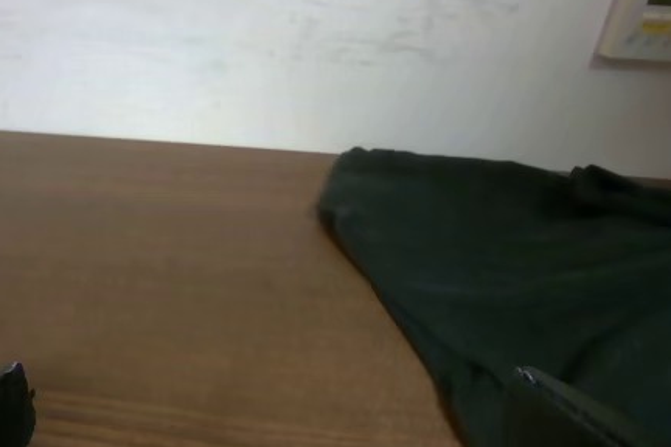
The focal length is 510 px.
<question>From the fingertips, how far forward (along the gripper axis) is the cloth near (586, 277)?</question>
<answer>250 mm in the pointing direction.</answer>
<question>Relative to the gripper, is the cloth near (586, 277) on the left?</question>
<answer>No.</answer>
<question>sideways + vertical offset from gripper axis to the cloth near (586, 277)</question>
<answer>Move the gripper 239 mm to the right and 133 mm down.</answer>
